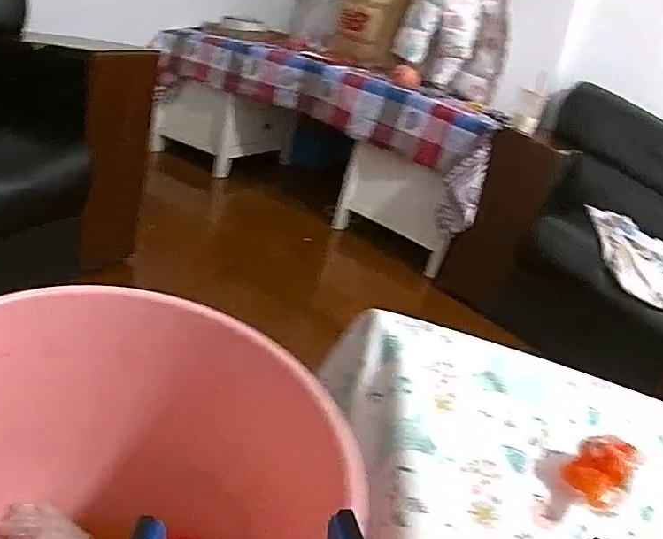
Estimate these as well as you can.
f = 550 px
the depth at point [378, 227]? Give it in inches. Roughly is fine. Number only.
78

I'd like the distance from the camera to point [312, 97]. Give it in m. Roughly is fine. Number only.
1.72

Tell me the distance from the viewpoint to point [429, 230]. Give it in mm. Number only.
1696

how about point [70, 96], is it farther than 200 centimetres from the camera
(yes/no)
No

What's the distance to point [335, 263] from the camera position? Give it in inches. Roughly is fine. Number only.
65

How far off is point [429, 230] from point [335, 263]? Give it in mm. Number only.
317

